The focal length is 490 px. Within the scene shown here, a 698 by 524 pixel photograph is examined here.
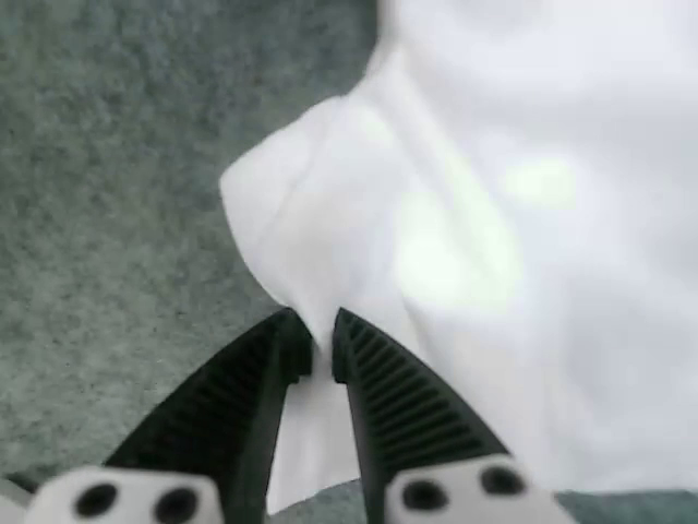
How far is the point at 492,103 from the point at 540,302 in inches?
2.20

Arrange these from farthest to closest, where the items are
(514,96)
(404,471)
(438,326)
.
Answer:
1. (438,326)
2. (514,96)
3. (404,471)

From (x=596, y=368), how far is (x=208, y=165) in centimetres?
12.3

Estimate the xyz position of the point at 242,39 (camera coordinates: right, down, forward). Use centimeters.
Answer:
(-2.3, -5.0, 11.4)

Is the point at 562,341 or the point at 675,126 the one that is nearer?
the point at 675,126

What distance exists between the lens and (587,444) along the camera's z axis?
0.506ft

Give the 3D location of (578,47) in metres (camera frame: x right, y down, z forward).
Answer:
(0.052, -0.046, 0.110)

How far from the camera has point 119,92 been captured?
12.3 cm

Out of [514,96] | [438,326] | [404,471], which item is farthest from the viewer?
[438,326]

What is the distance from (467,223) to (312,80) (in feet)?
0.170

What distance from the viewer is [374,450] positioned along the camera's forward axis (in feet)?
0.288

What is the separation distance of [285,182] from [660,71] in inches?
3.54

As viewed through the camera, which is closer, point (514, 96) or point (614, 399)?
point (514, 96)

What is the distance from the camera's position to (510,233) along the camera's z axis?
0.127 m

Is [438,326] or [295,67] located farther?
[438,326]

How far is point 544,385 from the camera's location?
14.6 centimetres

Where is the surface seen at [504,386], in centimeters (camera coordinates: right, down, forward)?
(4.7, 3.8, 14.6)

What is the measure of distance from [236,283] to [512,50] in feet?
0.317

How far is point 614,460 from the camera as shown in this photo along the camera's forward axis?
0.157 meters

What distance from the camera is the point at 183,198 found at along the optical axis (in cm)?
13.7

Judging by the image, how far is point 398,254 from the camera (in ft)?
0.426

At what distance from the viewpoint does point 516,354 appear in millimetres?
141

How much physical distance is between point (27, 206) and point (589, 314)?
0.161m
